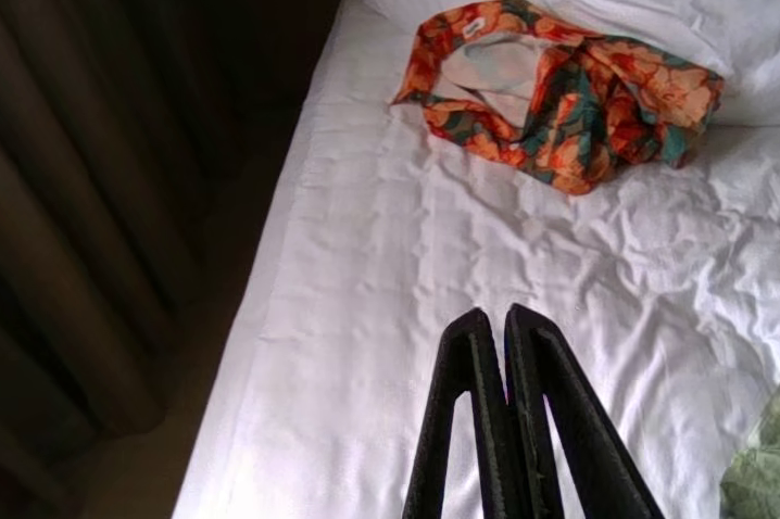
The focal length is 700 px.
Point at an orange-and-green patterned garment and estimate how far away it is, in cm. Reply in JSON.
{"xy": [563, 100], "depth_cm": 88.7}
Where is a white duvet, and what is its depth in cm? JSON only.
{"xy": [679, 265], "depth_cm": 81.0}
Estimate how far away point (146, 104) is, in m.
1.62
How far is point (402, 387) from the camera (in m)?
0.74
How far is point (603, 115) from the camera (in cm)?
86.9
